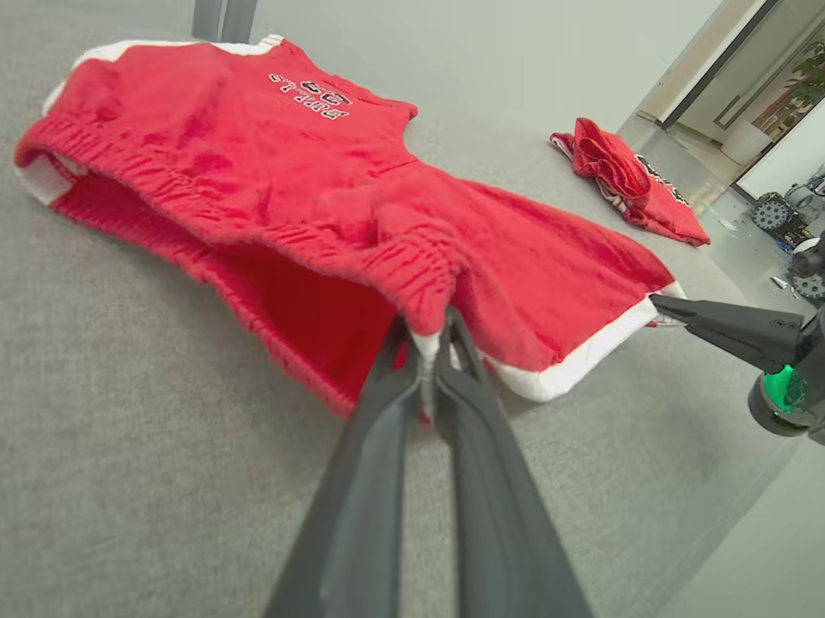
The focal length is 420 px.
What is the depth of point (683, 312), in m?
0.25
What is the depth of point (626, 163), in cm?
48.2
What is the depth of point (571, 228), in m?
0.29
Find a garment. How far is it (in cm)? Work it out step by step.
Position in the image: (210, 148)
Edges: (72, 72), (576, 382)
Size in the image = √((576 − 72)² + (382 − 72)²) = 592 px
Physical size ≈ 27.9 cm
Distance from the camera = focal length × physical size / size in the image = 420 × 27.9 / 592 = 19.8 cm
